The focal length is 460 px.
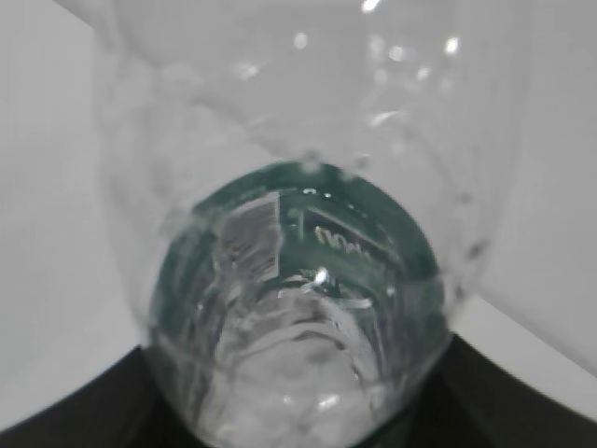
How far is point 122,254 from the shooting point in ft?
1.219

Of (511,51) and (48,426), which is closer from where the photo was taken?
(48,426)

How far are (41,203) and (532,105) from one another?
41.3cm

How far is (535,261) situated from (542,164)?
10.4 centimetres

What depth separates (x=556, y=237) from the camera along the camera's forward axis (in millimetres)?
424

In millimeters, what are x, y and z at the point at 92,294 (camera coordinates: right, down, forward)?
(-157, 66, 348)

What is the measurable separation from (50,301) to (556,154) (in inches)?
16.29

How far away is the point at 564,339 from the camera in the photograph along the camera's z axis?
47.5 cm

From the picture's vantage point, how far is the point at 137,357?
0.084m

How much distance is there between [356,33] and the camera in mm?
393

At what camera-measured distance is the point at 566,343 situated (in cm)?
47.7

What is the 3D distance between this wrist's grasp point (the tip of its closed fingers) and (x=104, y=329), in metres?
0.262

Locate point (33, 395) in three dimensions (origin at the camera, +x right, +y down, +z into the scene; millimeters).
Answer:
(-167, 118, 288)

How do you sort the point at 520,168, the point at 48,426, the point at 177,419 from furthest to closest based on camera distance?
1. the point at 520,168
2. the point at 177,419
3. the point at 48,426

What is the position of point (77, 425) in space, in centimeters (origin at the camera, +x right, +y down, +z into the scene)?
(-3.0, 3.0, 6.3)

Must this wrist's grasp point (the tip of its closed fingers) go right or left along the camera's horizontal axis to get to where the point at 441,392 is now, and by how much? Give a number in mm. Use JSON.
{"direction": "right", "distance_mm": 26}

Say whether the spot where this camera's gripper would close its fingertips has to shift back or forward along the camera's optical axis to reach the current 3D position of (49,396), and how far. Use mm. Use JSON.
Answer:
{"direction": "forward", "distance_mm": 171}

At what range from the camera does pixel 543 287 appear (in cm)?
45.7

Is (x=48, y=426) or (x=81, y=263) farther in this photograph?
(x=81, y=263)

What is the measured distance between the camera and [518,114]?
38.6 centimetres

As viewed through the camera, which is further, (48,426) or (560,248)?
(560,248)

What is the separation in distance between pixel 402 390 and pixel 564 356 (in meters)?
0.471

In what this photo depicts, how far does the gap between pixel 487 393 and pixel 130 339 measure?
31.1 cm

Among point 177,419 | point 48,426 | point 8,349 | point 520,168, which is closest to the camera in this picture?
point 48,426

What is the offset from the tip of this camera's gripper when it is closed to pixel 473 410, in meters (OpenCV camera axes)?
(0.027, 0.005, -0.053)

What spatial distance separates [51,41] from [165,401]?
0.574 meters

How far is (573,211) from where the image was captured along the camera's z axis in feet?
1.326
